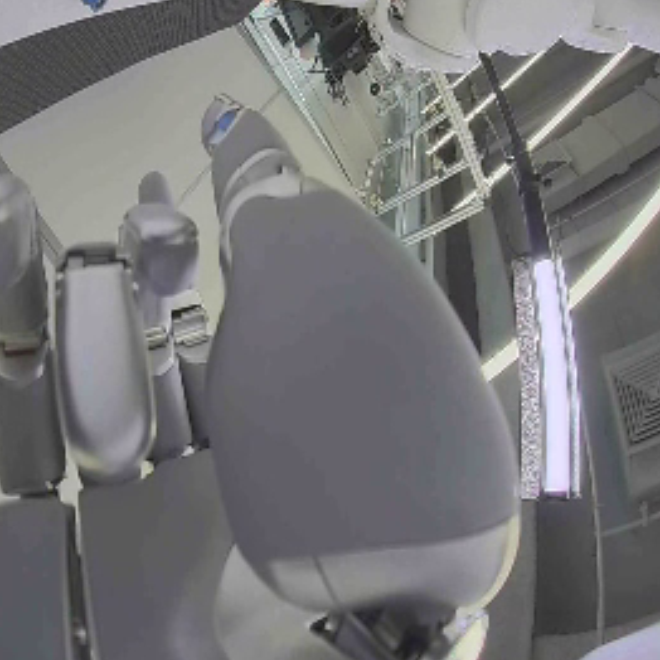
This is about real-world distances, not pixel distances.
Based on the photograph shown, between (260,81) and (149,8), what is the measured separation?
1108mm

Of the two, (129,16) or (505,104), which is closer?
(129,16)

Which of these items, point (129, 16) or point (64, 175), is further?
point (64, 175)

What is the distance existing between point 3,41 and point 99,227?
0.830 metres

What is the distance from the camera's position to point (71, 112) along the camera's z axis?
739 mm

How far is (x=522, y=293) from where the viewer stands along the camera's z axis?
651mm

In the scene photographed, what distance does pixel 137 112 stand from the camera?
90.0cm

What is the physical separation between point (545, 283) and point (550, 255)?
0.047 m

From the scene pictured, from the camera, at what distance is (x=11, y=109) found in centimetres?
20.8

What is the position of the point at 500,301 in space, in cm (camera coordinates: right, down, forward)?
(138.6, -13.9, 264.7)

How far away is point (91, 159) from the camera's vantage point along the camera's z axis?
2.641 ft

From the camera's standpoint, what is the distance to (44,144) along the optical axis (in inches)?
27.09

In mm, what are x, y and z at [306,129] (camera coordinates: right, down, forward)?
(-83, -664, 1311)

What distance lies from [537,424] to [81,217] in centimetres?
120.2

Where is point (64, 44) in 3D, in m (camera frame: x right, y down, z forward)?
(-0.253, -0.218, 0.208)

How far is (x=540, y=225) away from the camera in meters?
0.657

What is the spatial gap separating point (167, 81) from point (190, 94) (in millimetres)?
96

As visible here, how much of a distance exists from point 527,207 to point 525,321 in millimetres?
198

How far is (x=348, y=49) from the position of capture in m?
1.746

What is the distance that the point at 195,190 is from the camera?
3.587ft
